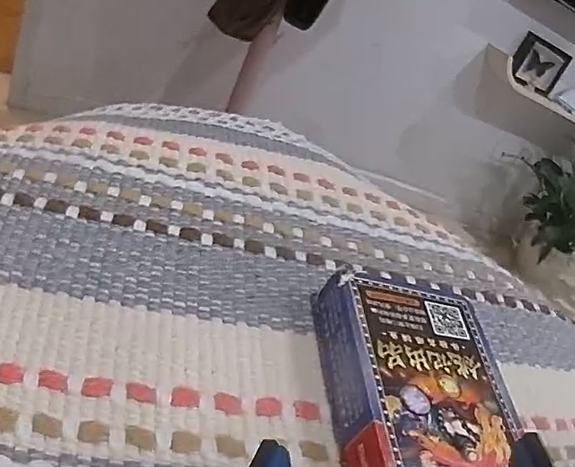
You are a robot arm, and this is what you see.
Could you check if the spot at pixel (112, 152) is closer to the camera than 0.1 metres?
Nope.
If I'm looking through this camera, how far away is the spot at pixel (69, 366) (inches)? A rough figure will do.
6 inches.
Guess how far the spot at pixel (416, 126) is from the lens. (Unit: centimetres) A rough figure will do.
174 centimetres.
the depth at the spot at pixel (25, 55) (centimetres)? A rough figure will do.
146 centimetres.
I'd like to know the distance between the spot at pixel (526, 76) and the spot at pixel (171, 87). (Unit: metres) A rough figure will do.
1.14 metres.
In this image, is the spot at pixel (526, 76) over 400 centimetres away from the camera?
Nope.
